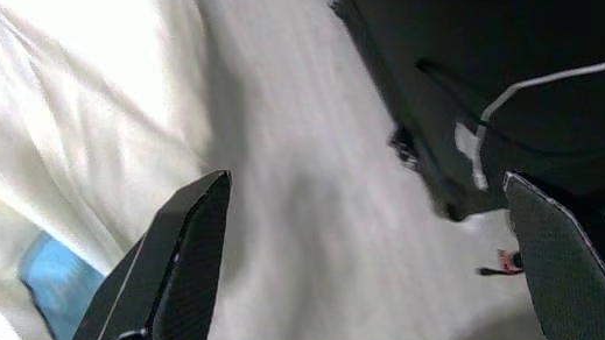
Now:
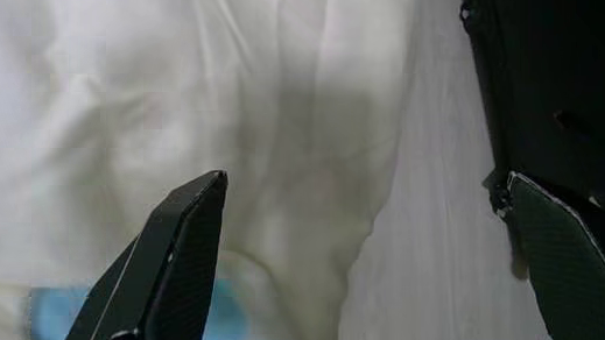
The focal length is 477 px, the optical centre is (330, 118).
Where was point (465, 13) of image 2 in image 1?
[331, 1]
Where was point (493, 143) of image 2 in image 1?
[387, 106]
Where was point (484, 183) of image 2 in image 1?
[389, 143]
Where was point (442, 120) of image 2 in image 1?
[336, 98]
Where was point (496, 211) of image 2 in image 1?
[403, 164]
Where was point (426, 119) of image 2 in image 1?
[321, 101]
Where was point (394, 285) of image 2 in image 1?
[330, 253]
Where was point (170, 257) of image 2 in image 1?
on the gripper
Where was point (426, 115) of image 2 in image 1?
[320, 98]
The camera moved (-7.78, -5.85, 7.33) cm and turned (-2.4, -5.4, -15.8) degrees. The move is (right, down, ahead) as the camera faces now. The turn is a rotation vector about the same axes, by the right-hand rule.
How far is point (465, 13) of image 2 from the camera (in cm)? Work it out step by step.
Match in image 1: (331, 1)
Lens distortion: small
Without the rotation = (331, 1) rotated by (2.4, 5.4, 15.8) degrees = (411, -10)
Shift in x = 411 - 465 = -54 px
Pixels from centre = 411 - 330 = 81 px
Depth = (focal length * move right - pixels from centre * move ahead) / shift = (477 * (-7.78) - 81 * 7.33) / (-54) = (-3711.06 - 593.73) / (-54) = -4304.79 / (-54) = 79.7 cm
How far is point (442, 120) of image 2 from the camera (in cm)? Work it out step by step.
Match in image 1: (336, 98)
Lens distortion: small
Without the rotation = (336, 98) rotated by (2.4, 5.4, 15.8) degrees = (389, 87)
Shift in x = 389 - 442 = -53 px
Pixels from centre = 389 - 330 = 59 px
Depth = (focal length * move right - pixels from centre * move ahead) / shift = (477 * (-7.78) - 59 * 7.33) / (-53) = (-3711.06 - 432.47) / (-53) = -4143.53 / (-53) = 78.2 cm
